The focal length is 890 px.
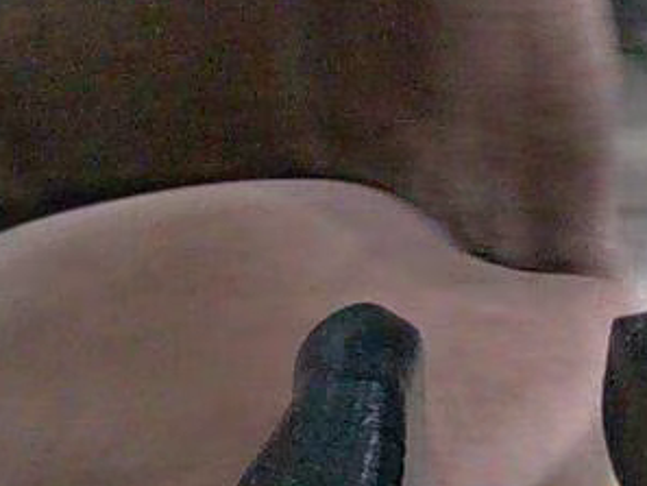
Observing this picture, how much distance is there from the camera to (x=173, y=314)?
67.3 cm

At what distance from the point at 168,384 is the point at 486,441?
21.7 cm

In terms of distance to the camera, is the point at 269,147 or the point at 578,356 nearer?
the point at 578,356

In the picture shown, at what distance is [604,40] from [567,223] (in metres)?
0.13

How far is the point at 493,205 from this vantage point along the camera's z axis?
0.65 m

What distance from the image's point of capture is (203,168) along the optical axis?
882 mm

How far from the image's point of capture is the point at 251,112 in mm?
845

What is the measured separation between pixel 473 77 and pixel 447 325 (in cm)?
17.8

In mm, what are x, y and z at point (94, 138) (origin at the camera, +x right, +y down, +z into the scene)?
(-213, -99, 878)

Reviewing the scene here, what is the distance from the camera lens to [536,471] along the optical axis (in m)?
0.53

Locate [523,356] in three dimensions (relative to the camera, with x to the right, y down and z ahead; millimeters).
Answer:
(137, 77, 587)

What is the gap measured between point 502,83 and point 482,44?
0.105 ft

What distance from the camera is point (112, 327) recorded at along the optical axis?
674mm

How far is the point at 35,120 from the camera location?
0.87 metres

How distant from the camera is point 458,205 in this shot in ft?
2.25

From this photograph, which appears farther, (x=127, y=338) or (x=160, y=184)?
(x=160, y=184)

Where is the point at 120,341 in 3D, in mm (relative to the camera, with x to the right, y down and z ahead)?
(-143, 71, 657)

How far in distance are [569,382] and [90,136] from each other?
527 millimetres

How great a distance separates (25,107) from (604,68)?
547mm

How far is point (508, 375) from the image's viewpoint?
57.3 centimetres
